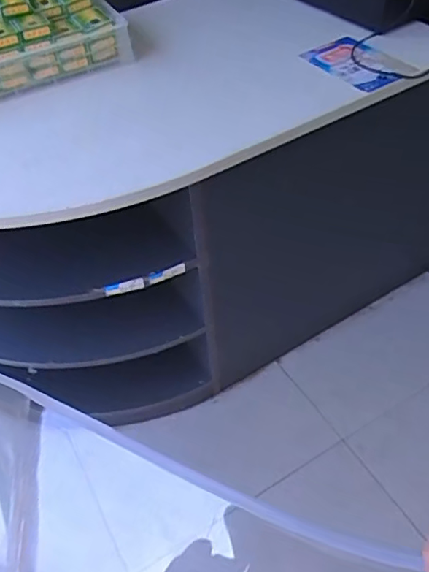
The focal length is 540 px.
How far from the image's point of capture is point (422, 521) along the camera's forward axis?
1.374 metres

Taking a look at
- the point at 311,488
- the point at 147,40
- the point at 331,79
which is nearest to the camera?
the point at 331,79

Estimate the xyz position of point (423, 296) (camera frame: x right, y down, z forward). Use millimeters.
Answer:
(692, 31, 1846)

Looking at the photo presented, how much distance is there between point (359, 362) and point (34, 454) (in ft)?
3.148

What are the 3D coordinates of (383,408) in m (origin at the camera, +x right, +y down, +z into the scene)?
(0.468, 0.339, 1.562)

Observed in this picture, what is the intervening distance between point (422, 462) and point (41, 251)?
1.099 meters

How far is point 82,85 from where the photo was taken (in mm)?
1223

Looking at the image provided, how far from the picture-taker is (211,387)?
154.3 centimetres

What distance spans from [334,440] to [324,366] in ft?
0.776

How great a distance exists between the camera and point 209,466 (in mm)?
1425

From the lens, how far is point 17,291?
1278 mm

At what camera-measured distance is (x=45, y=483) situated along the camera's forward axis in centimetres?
118.0

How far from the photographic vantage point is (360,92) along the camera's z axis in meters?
1.072

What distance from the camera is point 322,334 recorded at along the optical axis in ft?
5.700

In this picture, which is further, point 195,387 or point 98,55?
point 195,387

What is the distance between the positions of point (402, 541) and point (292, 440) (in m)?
0.336

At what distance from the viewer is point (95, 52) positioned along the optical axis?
119.0 centimetres

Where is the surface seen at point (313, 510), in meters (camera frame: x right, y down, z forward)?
(0.242, 0.550, 1.391)

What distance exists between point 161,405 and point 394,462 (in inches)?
24.61

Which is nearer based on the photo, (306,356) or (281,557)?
(281,557)

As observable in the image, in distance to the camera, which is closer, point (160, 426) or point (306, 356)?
point (160, 426)

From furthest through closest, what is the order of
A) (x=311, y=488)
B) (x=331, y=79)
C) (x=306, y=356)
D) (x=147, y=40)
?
(x=306, y=356)
(x=311, y=488)
(x=147, y=40)
(x=331, y=79)
